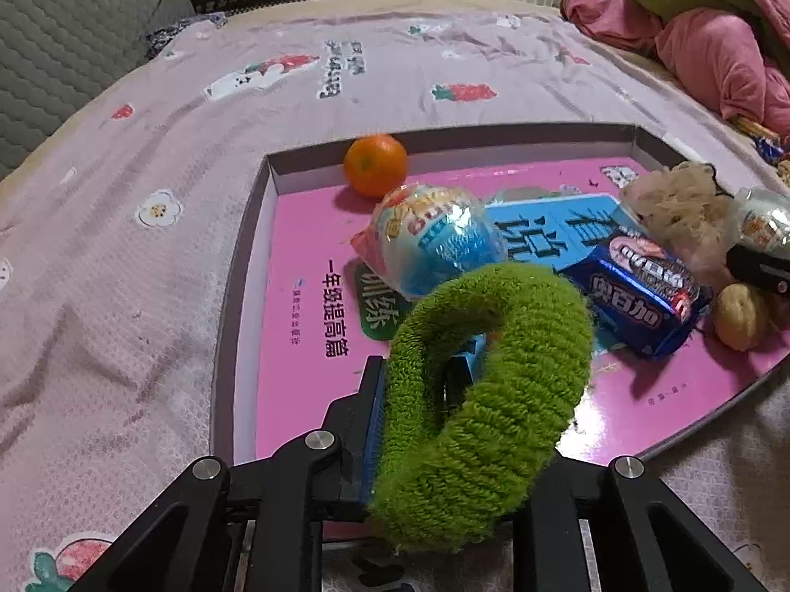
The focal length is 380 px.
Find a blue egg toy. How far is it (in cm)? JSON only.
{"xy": [437, 238], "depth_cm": 13.8}
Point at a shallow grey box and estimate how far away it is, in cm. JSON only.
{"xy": [243, 244], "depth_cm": 16.9}
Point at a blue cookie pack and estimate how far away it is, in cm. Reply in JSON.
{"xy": [643, 295], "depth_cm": 13.2}
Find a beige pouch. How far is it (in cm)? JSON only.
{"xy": [680, 207], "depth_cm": 16.7}
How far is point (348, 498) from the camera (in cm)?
6.4
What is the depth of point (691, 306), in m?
0.133
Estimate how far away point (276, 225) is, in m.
0.217
